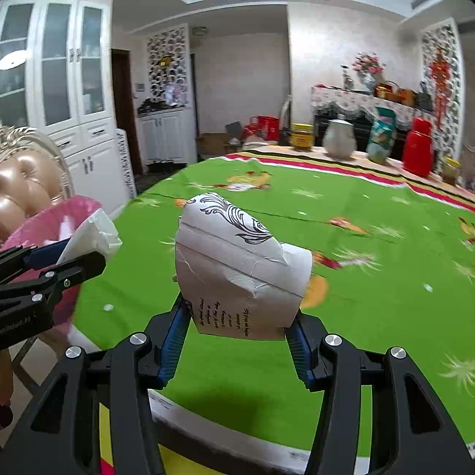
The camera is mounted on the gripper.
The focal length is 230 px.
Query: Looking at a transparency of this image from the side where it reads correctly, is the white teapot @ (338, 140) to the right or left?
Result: right
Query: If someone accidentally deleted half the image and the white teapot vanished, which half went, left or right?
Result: right
